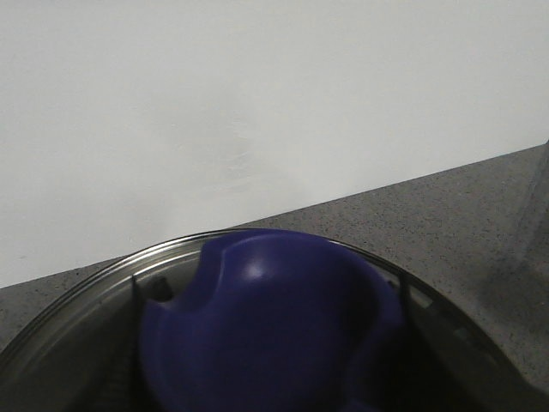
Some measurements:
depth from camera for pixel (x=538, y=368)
32.0 centimetres.
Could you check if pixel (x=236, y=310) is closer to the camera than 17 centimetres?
Yes.
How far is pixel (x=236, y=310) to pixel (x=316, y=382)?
2.5 centimetres.
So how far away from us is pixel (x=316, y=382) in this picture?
9.8 centimetres.
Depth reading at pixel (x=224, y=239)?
11.4 centimetres.
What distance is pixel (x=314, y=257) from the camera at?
11.6 centimetres.
